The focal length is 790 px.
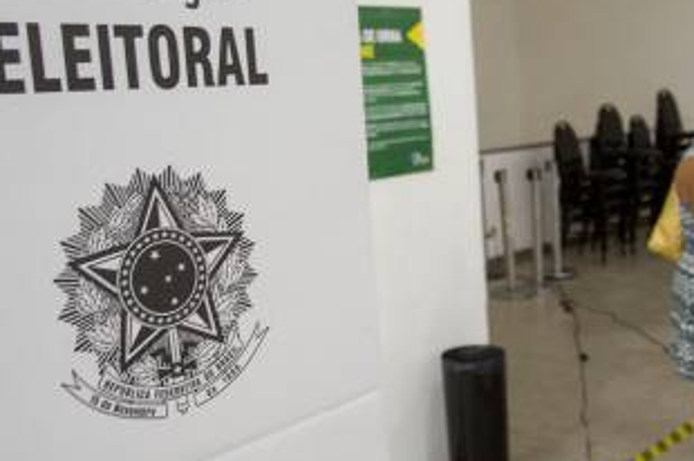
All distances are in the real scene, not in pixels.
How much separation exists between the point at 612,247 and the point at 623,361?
3.11 meters

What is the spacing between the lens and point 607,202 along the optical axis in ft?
21.6

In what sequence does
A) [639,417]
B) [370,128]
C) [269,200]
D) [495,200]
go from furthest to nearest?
[495,200], [639,417], [370,128], [269,200]

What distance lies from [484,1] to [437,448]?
23.6 ft

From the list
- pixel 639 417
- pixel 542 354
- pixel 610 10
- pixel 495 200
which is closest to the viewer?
pixel 639 417

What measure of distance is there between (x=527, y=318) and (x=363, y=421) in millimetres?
4395

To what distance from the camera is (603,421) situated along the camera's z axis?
338cm

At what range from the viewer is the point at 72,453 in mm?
596

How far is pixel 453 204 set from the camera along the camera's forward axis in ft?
9.24

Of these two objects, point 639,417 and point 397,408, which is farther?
point 639,417

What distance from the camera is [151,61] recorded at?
636mm

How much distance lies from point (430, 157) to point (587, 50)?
22.1 ft

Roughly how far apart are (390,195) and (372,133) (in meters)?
0.23

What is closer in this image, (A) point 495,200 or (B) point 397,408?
(B) point 397,408

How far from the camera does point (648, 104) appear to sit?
27.2 feet

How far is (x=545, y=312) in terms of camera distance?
5.14 m

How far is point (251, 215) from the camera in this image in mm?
697

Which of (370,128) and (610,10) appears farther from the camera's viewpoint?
(610,10)

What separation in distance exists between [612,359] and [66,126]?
157 inches

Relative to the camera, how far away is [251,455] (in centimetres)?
71

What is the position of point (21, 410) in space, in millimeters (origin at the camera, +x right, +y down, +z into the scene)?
(-228, 128, 571)

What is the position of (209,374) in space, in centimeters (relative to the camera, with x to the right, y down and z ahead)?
(-11, 12, 67)

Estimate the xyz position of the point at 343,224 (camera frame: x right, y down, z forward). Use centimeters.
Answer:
(0, 0, 78)
